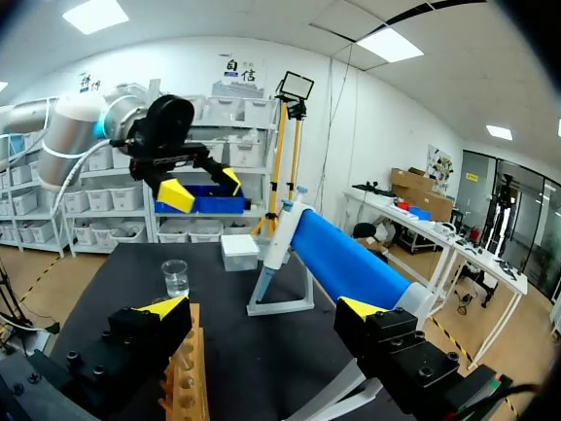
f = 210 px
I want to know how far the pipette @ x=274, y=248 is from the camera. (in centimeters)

The estimated depth of the pipette @ x=274, y=248 from the camera is 33.9 centimeters.

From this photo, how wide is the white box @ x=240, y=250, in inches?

The true width of the white box @ x=240, y=250 is 4.3 inches.

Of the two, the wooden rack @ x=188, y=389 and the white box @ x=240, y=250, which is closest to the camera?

Of the wooden rack @ x=188, y=389 and the white box @ x=240, y=250, the lower depth value goes to the wooden rack.

